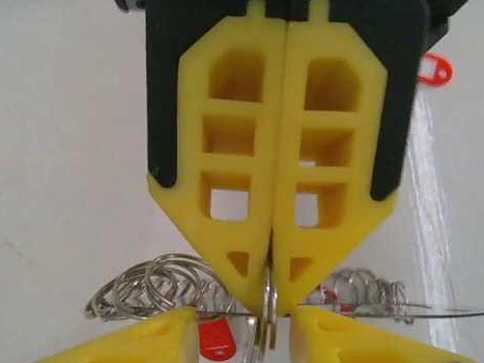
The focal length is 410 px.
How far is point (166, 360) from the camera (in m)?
0.068
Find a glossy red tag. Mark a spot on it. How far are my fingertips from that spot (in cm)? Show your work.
Where the fingertips would meet: at (243, 326), depth ~ 9.4 cm
Glossy red tag: at (217, 338), depth ~ 24.3 cm
Ahead = object depth - fingertip depth = 24.3 - 9.4 = 14.9 cm
Right of the fingertips ~ -1.3 cm
Down from the fingertips ~ 6.3 cm
Straight-line distance = sqrt(ahead**2 + right**2 + down**2) = sqrt(14.9**2 + (-1.3)**2 + 6.3**2) = 16.2 cm
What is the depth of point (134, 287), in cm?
25.3
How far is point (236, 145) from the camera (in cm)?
8.9
